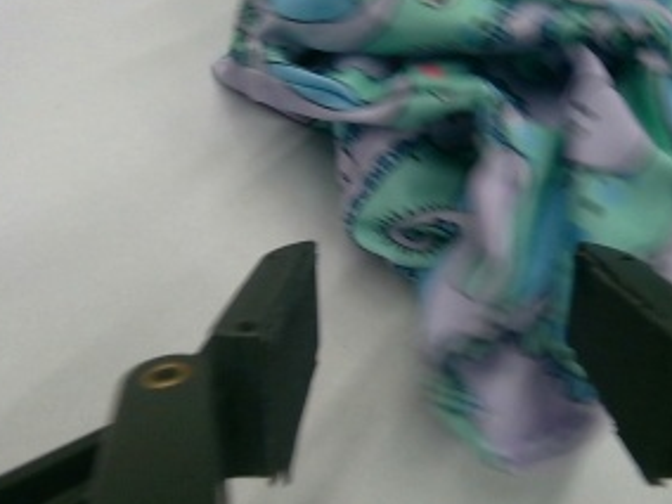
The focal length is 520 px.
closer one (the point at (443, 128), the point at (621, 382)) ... the point at (621, 382)
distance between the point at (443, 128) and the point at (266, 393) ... 104 millimetres
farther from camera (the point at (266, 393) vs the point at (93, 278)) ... the point at (93, 278)
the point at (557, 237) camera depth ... 125 millimetres
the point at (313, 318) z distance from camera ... 98 millimetres
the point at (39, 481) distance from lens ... 63 millimetres
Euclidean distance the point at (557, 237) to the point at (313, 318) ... 67 millimetres
